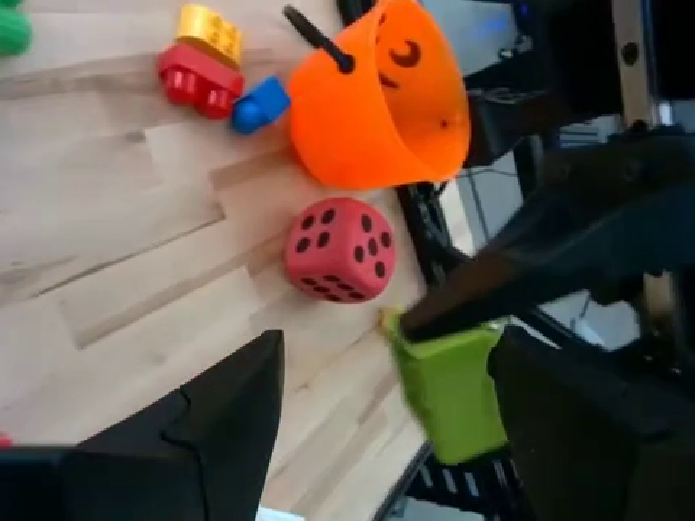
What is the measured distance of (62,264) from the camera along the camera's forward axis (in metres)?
0.31

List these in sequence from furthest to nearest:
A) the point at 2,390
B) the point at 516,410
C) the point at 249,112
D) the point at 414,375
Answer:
the point at 249,112 > the point at 2,390 > the point at 414,375 > the point at 516,410

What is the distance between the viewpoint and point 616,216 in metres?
0.11

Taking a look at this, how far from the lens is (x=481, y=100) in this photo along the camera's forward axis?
1.675 feet

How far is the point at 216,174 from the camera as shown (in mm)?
412

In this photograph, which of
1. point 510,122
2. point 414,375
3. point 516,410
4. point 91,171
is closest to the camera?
point 516,410

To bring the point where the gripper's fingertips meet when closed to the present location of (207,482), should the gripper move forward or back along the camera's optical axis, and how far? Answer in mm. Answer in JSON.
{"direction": "back", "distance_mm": 47}

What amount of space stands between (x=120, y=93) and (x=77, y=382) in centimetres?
21.3

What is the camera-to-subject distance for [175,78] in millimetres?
370

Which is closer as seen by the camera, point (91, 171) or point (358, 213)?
point (91, 171)

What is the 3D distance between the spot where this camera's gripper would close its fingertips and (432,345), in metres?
0.01

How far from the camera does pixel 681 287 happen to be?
13.8 cm

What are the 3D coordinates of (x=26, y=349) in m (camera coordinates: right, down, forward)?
(-0.198, 0.055, 0.285)

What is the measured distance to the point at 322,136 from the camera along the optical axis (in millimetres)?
449

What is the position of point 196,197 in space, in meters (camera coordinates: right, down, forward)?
(-0.127, -0.053, 0.393)

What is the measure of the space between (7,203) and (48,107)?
7.2 centimetres

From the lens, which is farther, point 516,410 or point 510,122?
point 510,122

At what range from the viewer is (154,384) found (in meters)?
0.34

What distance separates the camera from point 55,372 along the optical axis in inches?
11.64

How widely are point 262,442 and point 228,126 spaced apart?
1.265 ft

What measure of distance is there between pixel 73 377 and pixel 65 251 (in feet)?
0.27

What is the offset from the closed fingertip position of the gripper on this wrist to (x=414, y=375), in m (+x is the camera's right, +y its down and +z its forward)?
(0.007, 0.009, 0.007)

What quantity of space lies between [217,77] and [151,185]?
0.354ft

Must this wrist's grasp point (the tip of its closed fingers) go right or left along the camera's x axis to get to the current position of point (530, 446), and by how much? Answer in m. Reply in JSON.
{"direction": "right", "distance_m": 0.025}

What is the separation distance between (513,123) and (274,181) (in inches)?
10.52

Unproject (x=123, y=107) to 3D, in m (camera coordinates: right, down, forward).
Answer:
(-0.170, -0.116, 0.354)

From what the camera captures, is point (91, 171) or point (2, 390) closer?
point (2, 390)
